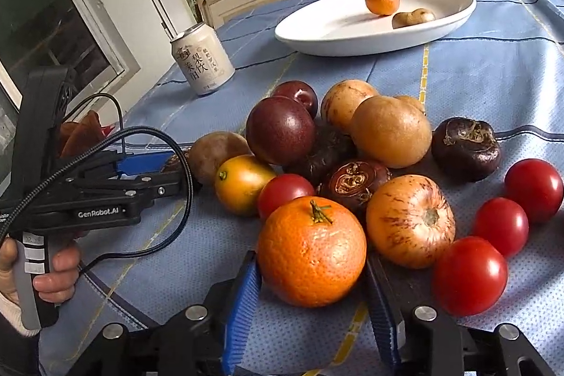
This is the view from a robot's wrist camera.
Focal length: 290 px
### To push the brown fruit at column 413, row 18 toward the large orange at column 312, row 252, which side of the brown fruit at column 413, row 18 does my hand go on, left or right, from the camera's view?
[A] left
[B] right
[B] right

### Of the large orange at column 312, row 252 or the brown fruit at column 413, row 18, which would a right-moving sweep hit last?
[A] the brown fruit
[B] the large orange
[A] the brown fruit

